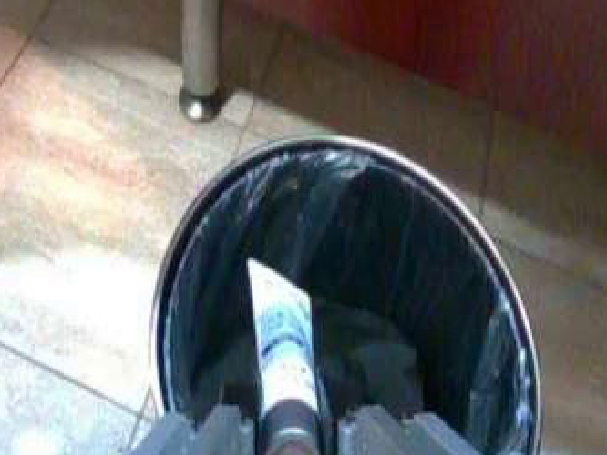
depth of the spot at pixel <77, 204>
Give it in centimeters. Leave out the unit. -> 65.8
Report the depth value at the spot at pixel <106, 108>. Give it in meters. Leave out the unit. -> 0.719
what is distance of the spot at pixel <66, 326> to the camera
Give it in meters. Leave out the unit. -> 0.596
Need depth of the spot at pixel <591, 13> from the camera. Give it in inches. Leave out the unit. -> 18.9
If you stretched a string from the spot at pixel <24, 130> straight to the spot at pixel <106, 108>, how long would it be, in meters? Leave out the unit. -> 0.099
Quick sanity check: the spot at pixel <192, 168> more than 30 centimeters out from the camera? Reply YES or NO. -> YES
